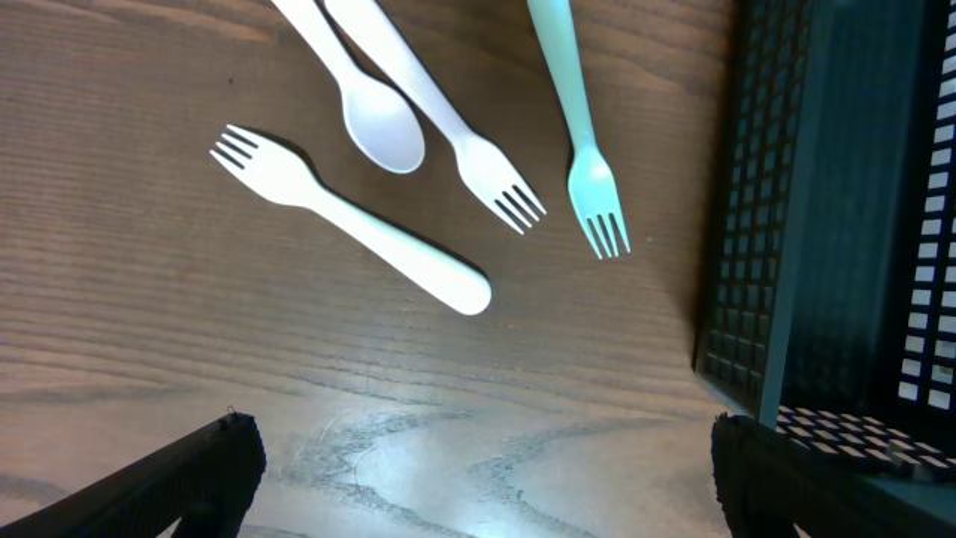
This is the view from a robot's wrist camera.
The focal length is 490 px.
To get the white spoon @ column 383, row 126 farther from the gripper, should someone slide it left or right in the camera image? left
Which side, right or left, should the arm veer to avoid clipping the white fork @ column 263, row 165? right
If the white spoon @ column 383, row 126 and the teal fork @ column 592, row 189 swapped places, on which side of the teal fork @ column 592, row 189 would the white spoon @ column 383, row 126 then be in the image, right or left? right
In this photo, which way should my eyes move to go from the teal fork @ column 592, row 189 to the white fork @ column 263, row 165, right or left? left
